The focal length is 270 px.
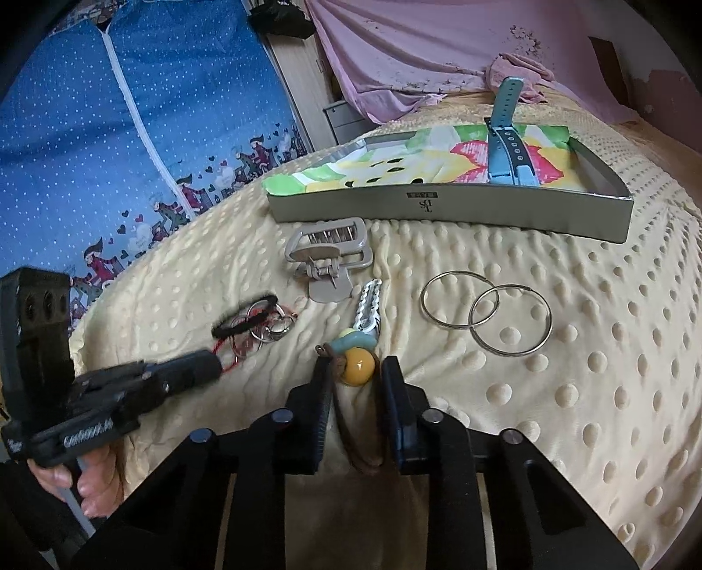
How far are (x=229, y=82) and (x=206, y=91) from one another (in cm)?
12.6

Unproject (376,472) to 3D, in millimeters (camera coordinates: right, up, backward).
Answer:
(9, -70, -91)

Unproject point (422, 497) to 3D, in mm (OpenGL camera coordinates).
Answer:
(26, -74, -76)

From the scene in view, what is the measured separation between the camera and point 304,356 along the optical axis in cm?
14.9

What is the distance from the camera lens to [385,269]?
0.178 m

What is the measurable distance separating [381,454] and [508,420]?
5.3cm

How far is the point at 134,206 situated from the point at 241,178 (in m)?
0.426

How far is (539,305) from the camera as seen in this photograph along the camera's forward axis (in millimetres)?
116

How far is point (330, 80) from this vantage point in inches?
50.03

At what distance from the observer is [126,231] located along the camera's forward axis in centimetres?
57.0

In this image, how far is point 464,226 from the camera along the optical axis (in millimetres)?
183

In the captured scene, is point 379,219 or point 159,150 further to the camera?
point 159,150

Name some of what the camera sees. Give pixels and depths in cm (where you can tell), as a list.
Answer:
- blue watch strap [505,140]: 15.3 cm
- cream dotted blanket [592,373]
- grey box [452,206]: 17.8 cm
- white clip [369,307]: 15.7 cm
- blue patterned fabric [132,132]
- brown cord [338,363]

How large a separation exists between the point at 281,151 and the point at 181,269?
3.221 ft

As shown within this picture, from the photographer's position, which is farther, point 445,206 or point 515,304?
point 445,206

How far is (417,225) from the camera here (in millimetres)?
201

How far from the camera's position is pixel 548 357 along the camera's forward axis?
0.312 ft

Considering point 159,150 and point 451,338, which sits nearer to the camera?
point 451,338
